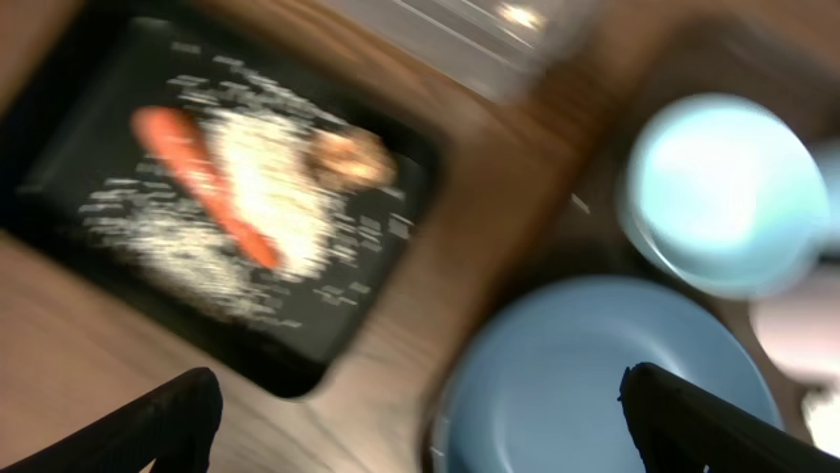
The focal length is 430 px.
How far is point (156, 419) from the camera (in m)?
0.073
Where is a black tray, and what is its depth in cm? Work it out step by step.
Pixel: (135, 44)
Endpoints: (38, 71), (382, 283)
Span in the image = sqrt((382 - 38)^2 + (283 - 71)^2) = 404 px
Actual span ≈ 26.9 cm
Depth = focal length * actual span / span in the image = 430 * 26.9 / 404 = 28.6 cm
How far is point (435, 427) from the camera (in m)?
0.293
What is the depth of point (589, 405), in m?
0.293
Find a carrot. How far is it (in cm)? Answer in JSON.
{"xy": [167, 133], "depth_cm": 28.1}
